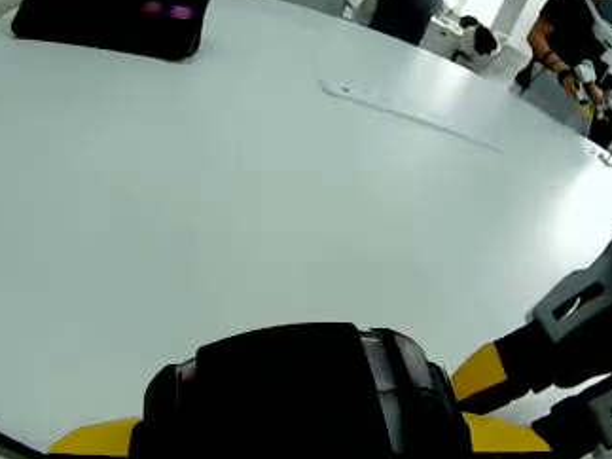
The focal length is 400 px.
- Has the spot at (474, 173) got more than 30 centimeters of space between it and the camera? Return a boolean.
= True
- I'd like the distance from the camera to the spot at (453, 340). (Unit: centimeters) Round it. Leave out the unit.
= 23
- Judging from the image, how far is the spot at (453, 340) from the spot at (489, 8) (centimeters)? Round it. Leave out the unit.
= 664
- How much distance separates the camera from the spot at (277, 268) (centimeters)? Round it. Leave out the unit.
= 23
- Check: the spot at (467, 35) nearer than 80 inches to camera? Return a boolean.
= False
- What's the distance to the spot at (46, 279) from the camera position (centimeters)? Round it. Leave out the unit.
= 17
